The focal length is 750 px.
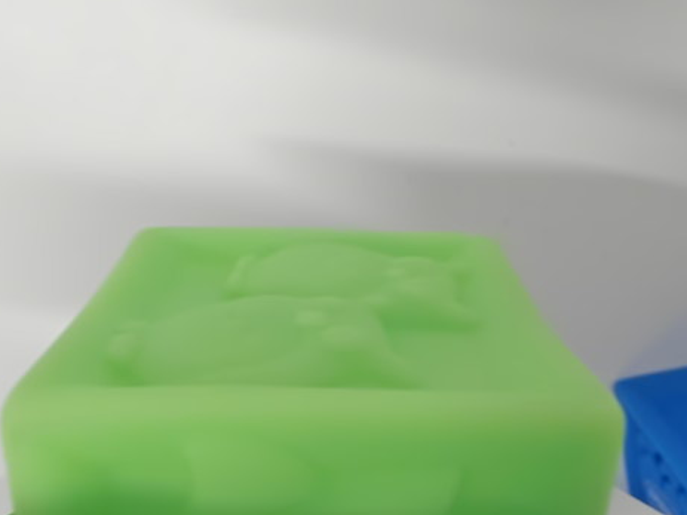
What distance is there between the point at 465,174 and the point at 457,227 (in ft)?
0.045

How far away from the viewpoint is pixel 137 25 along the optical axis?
0.173 m

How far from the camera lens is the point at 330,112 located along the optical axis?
0.593 ft

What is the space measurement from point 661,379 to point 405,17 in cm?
11.5

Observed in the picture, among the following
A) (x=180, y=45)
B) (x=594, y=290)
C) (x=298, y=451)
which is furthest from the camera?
(x=594, y=290)

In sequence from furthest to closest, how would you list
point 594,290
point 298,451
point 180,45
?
1. point 594,290
2. point 180,45
3. point 298,451

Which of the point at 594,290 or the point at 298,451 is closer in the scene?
the point at 298,451

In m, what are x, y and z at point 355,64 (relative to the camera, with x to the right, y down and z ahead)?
(0.003, -0.046, 0.177)

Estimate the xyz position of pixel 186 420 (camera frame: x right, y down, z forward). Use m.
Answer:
(-0.014, 0.015, 0.069)

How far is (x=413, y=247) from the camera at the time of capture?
105 mm

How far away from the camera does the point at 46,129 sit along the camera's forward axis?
0.593 ft

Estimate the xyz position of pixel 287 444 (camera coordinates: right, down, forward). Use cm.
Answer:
(-0.5, 1.7, 7.0)

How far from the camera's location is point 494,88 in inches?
7.08

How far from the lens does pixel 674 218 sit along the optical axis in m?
0.191

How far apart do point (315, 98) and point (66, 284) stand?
80 mm

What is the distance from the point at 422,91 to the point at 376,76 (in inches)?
0.46

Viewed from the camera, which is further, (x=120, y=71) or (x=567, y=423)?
(x=120, y=71)

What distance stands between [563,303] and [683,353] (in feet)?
0.117

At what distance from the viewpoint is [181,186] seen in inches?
7.31

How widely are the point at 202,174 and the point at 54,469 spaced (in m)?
0.122

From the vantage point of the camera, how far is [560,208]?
190 millimetres

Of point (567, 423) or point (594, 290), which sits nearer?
point (567, 423)

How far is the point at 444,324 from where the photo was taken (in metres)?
0.086
